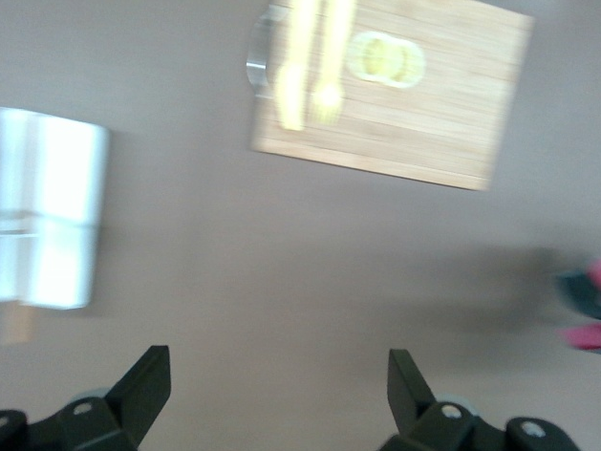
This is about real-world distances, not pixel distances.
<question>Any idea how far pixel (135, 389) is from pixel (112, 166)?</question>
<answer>16.1 inches</answer>
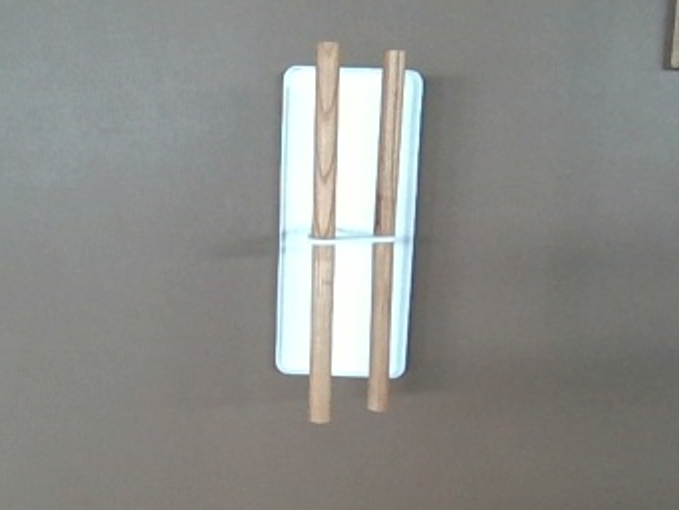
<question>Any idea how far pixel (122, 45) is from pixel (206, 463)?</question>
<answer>13.4 inches</answer>
